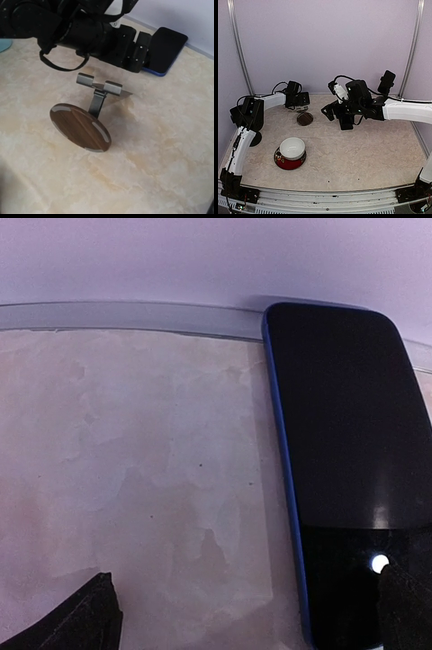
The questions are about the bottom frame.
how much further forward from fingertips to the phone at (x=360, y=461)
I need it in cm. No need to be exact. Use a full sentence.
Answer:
The gripper's remaining advance to be level with the phone at (x=360, y=461) is 4 centimetres.
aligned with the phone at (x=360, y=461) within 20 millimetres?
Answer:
No
